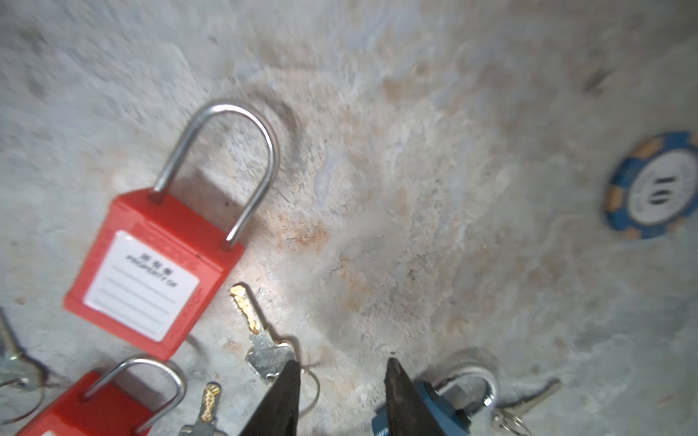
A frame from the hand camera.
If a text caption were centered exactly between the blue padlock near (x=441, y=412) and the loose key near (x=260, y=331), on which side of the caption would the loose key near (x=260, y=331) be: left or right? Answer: Left
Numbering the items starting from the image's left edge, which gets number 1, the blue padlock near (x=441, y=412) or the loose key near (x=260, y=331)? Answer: The loose key
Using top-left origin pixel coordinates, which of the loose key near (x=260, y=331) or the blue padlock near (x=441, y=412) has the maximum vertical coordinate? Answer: The blue padlock
